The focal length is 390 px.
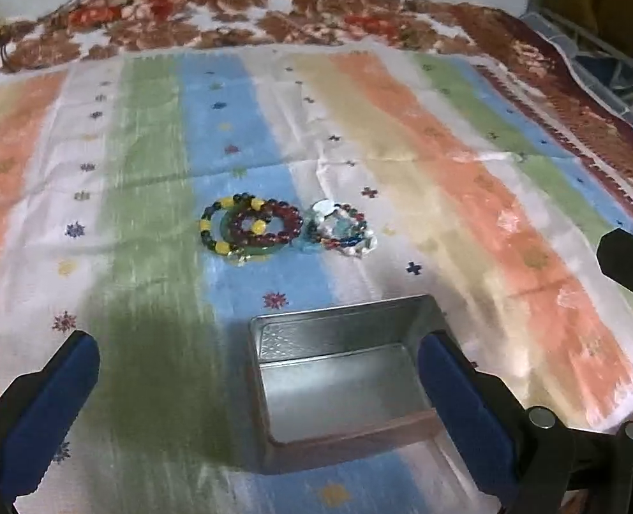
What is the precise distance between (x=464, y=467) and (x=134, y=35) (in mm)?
920

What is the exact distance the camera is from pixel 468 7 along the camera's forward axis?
997 mm

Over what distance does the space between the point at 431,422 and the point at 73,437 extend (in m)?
0.247

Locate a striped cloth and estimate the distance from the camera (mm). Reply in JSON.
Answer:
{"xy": [150, 201], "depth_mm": 400}

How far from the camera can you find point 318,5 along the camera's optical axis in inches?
33.07

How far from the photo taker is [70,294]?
0.297m

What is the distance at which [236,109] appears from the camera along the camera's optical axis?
54.3cm

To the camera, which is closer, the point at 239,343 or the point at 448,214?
the point at 239,343

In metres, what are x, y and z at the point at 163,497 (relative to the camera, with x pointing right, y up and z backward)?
(-0.093, -0.161, -0.208)

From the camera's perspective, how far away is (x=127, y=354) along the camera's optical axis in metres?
0.274

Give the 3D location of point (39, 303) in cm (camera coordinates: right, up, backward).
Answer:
(-24.3, -4.7, -28.4)

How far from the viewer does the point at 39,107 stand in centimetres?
48.5

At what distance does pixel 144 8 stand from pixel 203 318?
84.8 centimetres

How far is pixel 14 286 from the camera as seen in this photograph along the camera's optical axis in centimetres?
28.8

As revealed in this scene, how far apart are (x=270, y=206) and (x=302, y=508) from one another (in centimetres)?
29.1

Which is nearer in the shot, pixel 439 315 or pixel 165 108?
pixel 439 315

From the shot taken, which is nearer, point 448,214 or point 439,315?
point 439,315

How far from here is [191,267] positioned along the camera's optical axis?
1.153ft
